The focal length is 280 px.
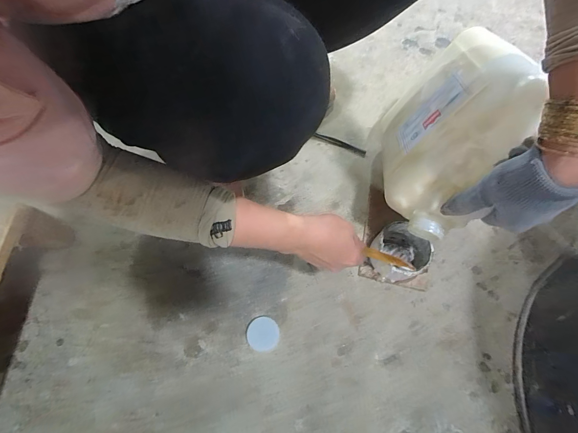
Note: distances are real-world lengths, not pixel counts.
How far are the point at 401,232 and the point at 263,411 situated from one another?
338 millimetres

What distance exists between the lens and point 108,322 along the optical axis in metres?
0.414

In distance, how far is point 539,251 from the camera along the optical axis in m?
0.479

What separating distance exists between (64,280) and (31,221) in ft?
0.344

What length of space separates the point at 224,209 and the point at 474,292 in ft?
1.406

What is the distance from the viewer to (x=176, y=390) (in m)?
0.381

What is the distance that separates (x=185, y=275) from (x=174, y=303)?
4.4cm

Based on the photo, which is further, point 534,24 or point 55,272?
point 534,24

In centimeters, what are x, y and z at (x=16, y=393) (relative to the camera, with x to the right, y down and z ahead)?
(-36.8, 24.0, 37.4)

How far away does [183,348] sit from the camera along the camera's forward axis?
403 mm

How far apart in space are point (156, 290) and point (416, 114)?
0.476m

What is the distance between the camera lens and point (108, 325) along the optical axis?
412 mm

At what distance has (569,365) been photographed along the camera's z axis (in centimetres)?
33.6

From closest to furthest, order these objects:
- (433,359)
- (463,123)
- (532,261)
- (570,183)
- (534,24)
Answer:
(570,183) → (463,123) → (433,359) → (532,261) → (534,24)

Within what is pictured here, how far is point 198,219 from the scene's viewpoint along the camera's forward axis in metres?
0.264

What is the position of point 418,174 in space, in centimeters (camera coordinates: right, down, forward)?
(16.1, -5.3, 34.5)

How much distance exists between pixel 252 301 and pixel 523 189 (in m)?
0.359

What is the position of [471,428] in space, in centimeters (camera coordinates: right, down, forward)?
(24.6, 28.6, 37.3)

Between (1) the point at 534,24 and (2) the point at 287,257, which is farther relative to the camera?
(1) the point at 534,24

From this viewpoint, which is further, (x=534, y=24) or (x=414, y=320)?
(x=534, y=24)

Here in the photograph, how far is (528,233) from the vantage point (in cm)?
50.1

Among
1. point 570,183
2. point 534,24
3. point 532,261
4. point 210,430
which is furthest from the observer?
point 534,24

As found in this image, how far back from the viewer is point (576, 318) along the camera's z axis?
13.77 inches
